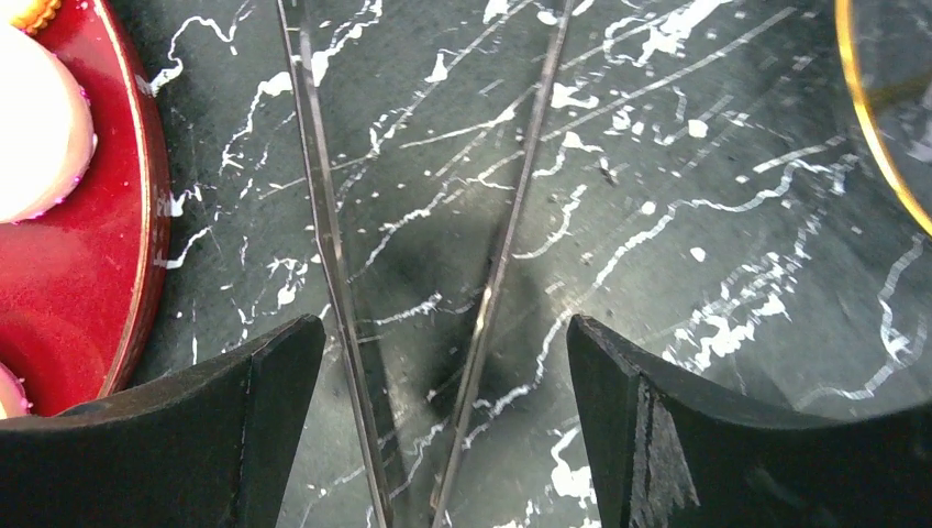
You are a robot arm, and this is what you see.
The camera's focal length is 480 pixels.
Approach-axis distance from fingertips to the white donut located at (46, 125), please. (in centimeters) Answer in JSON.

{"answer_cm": 5.3}

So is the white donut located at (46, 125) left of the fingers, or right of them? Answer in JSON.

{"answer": "left"}

